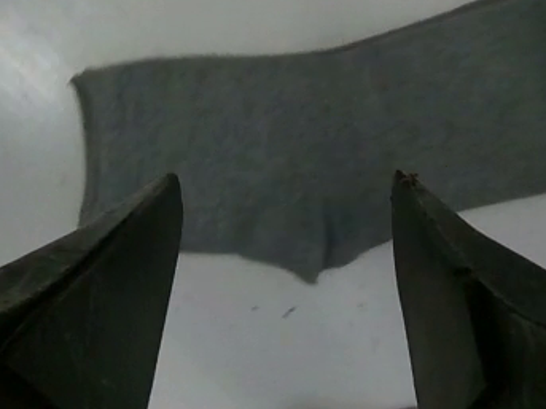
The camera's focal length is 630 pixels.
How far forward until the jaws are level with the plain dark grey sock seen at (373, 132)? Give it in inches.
3.6

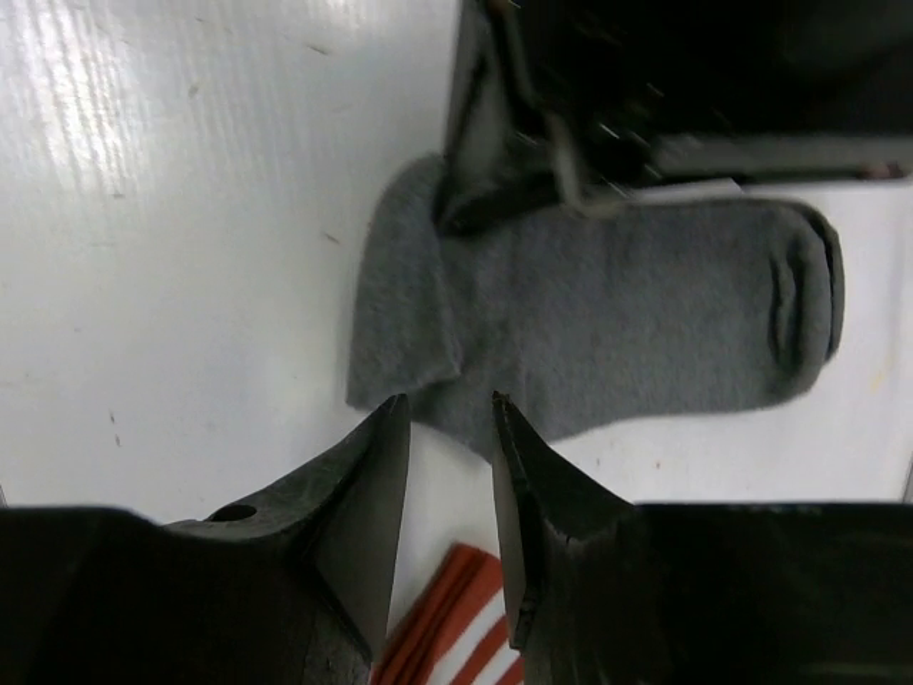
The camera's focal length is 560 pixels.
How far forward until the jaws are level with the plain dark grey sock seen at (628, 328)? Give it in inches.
2.7

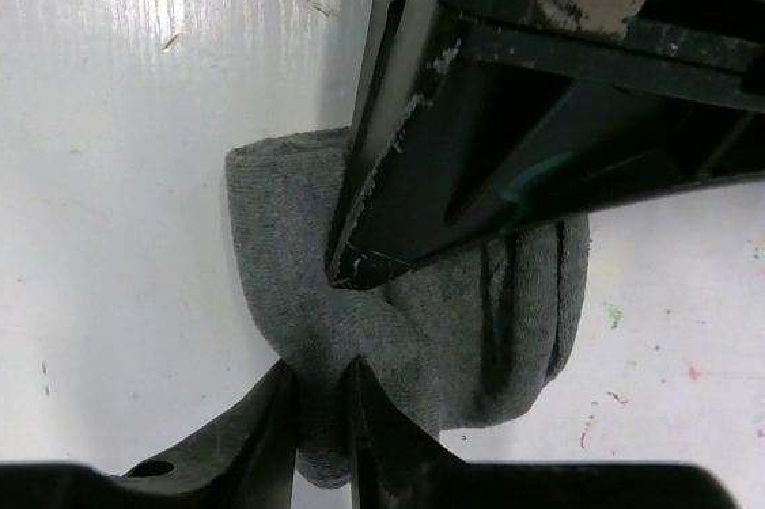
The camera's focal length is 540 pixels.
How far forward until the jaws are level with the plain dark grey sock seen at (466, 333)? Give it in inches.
0.4

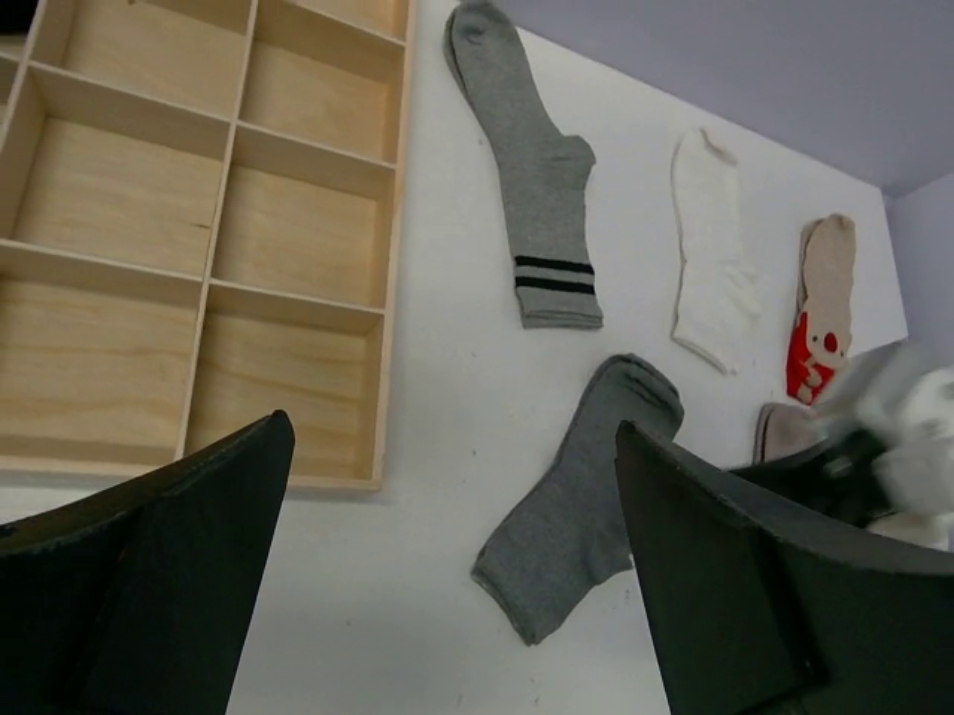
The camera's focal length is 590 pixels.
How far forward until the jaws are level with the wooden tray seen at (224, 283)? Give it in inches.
6.6

